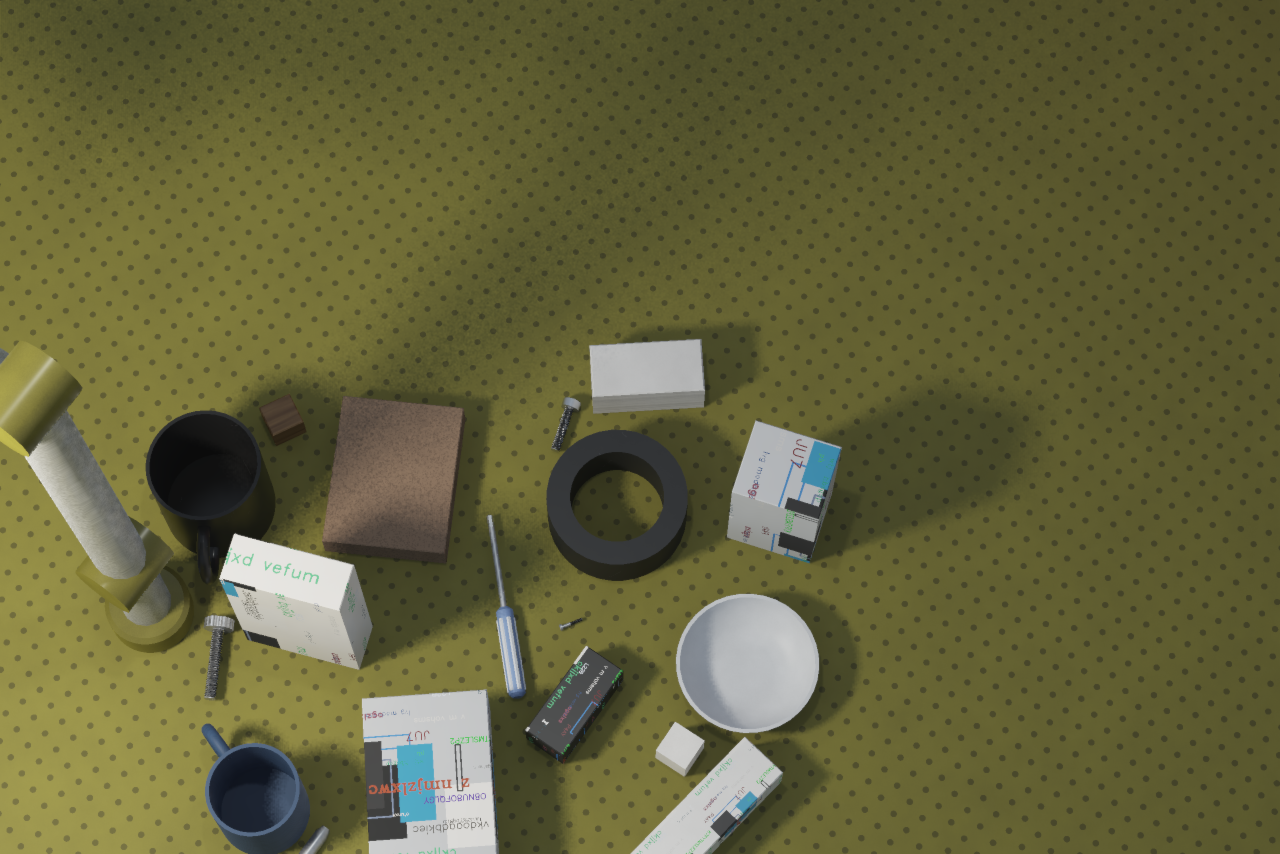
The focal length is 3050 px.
Need depth of the bolt located at [565, 420] from the camera.
2.52 m

the depth at the block located at [647, 376]?
2.50 m

How much distance lies between the block located at [647, 376] and the spot at pixel [1118, 56], point to point?
0.52 m

